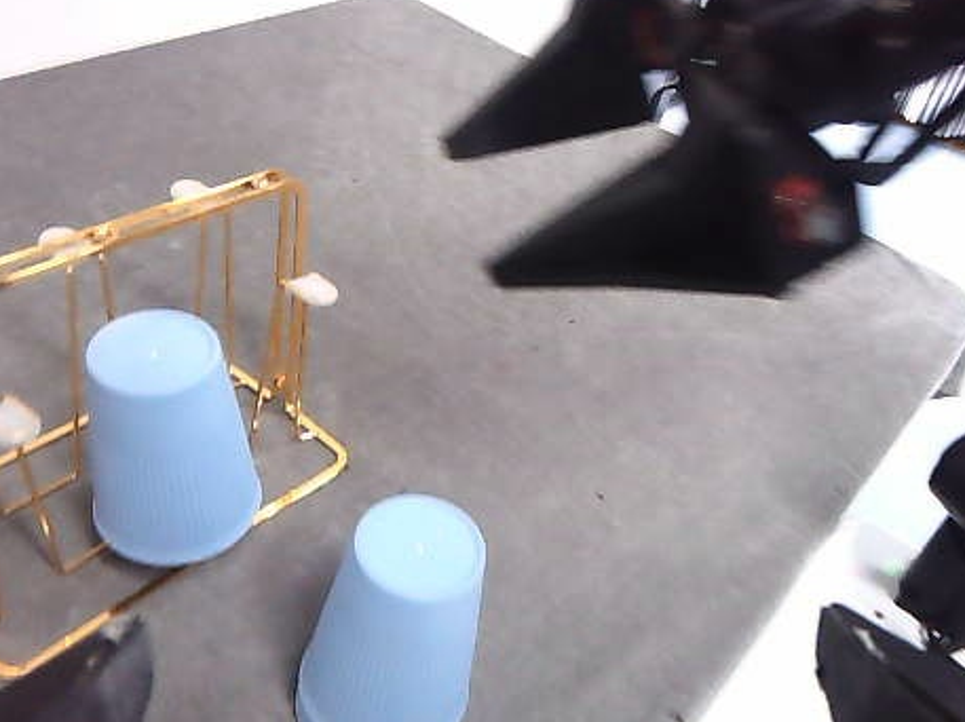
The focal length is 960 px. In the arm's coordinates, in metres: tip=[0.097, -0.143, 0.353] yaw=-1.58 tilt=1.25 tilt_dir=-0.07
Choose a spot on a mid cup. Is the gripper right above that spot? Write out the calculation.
Mid cup: at (167, 438)
Going straight down, the gripper lands: below the image
Error right in the image ≈ -0.111 m
Error up in the image ≈ 0.248 m
Image right, in the arm's axes = (cos(yaw), sin(yaw)) = (cos(-1.58), sin(-1.58)) = (-0.009, -1.000)
Image up, in the arm's axes = (-sin(yaw), cos(yaw)) = (1.000, -0.009)
Move = error right * image right + error up * image up = -0.111 * (-0.009, -1.000) + 0.248 * (1.000, -0.009) = (0.249, 0.109) m
Target = tip + move = (0.097, -0.143) + (0.249, 0.109) = (0.346, -0.034) m
Length of the move = sqrt(0.249^2 + 0.109^2) = 0.272 m
Lined up (within 0.02 m)? 0.272 >= 0.02, so no
